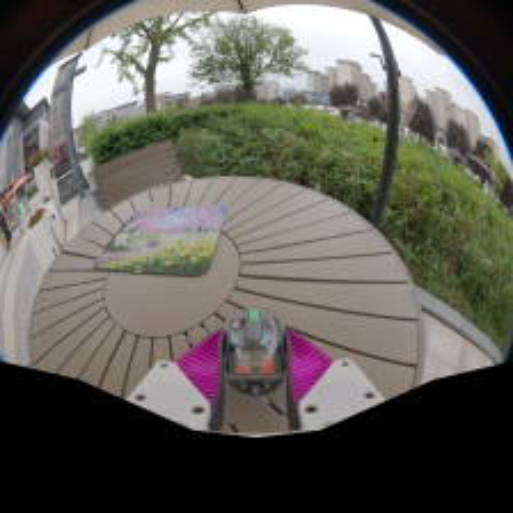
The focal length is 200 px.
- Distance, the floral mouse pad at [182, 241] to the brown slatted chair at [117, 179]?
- 87.2 centimetres.
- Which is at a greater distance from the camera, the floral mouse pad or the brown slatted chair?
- The brown slatted chair.
